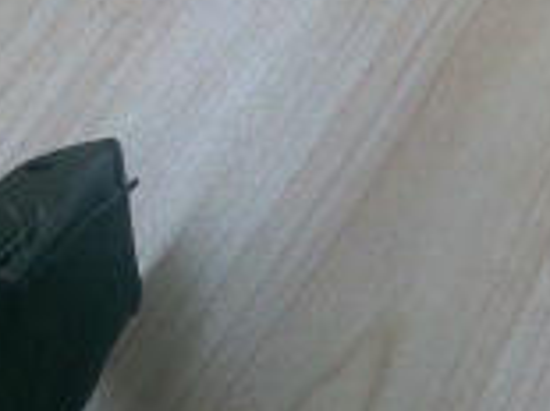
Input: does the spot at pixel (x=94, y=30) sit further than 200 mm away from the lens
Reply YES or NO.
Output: NO
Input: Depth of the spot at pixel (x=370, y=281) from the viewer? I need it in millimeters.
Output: 101 mm
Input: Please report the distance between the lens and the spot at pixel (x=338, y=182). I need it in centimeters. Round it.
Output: 11 cm
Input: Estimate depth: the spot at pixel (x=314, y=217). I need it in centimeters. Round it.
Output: 11 cm
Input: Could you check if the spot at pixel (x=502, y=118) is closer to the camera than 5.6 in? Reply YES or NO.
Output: YES
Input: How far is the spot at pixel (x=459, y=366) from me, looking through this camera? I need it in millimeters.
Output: 95 mm
